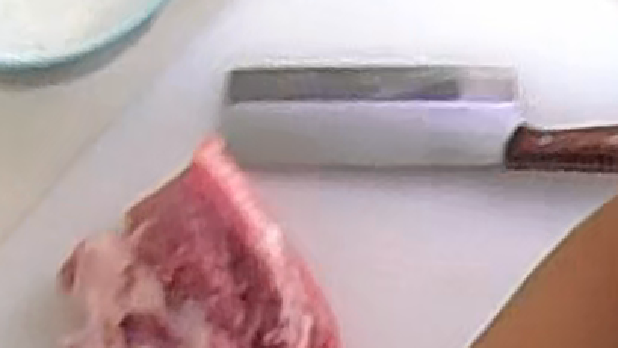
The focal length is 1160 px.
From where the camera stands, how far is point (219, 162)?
64.8cm

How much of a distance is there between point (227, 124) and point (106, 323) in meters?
0.177

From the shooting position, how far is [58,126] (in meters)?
0.756

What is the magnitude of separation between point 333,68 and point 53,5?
0.642 ft

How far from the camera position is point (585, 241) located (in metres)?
0.376

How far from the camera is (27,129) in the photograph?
756mm

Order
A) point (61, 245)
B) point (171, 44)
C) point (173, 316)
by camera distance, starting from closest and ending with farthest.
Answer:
point (173, 316) < point (61, 245) < point (171, 44)

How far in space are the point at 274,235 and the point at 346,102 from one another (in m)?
0.135

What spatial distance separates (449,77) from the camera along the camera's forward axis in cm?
73.2

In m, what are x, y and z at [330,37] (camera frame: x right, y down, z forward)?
(0.015, -0.094, 0.804)

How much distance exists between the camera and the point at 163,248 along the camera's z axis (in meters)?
0.616

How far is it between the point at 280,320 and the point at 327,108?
176 mm

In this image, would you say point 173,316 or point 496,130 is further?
point 496,130

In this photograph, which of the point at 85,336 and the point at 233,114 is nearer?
the point at 85,336

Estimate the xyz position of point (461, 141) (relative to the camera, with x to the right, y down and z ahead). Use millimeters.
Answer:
(93, -20, 706)

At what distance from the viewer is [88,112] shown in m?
0.755

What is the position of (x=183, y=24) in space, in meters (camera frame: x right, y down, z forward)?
(-0.086, -0.103, 0.808)

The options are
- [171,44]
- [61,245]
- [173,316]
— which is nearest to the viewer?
[173,316]

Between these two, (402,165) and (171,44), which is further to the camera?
(171,44)

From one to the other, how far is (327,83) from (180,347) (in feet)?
0.699

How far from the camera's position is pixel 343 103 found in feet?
2.352

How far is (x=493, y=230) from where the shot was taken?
2.222 feet

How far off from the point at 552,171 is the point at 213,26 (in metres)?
0.266
